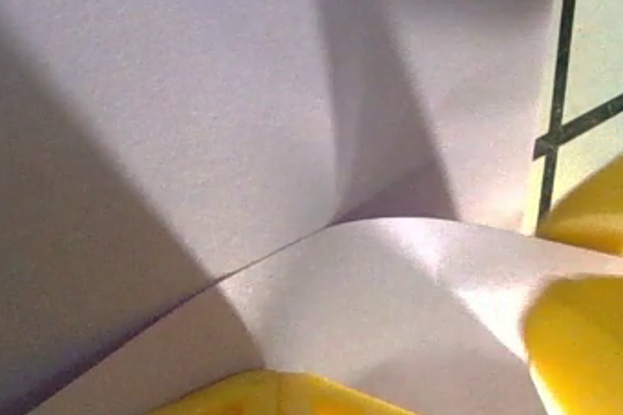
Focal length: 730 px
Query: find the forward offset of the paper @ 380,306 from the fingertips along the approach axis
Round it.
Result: ~1 cm
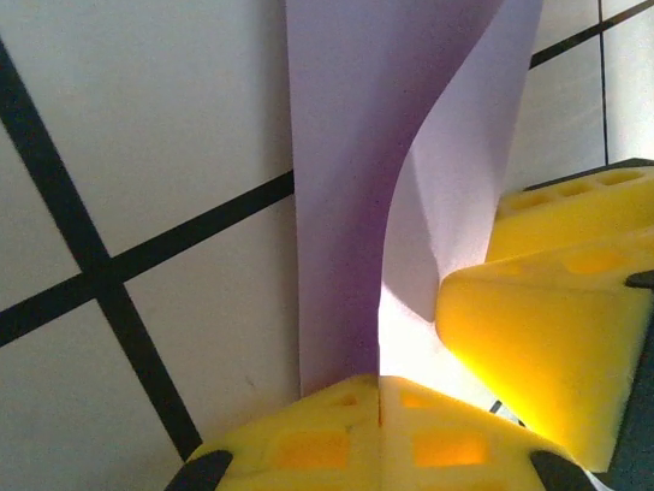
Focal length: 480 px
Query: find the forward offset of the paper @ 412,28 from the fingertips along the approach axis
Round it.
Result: ~4 cm
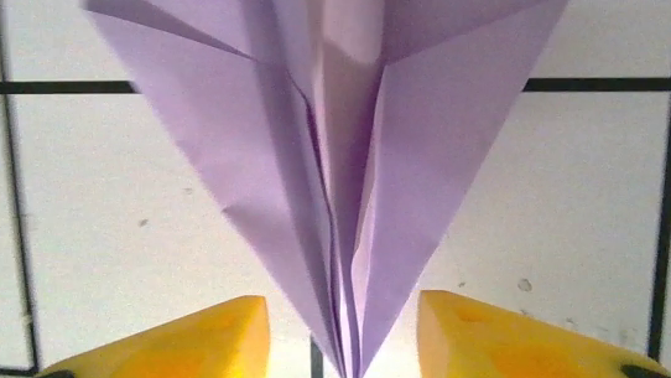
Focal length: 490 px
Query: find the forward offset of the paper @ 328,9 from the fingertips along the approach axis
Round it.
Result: ~7 cm
